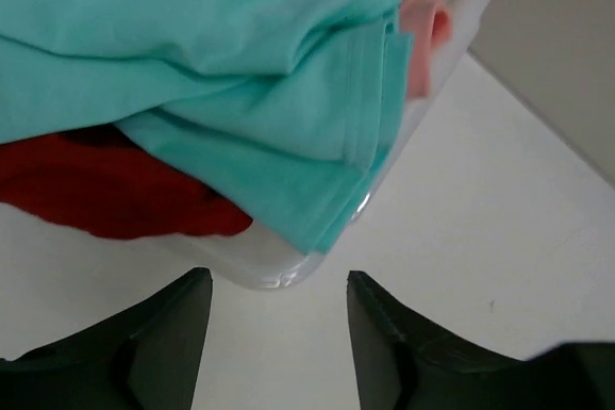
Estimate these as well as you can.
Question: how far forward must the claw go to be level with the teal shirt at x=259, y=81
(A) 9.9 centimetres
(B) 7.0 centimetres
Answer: (A) 9.9 centimetres

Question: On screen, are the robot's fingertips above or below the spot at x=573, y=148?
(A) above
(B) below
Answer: (B) below

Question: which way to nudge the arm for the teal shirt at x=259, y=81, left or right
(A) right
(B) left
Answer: (B) left

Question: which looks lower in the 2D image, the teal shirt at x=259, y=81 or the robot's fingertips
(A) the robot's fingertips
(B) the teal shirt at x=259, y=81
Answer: (A) the robot's fingertips

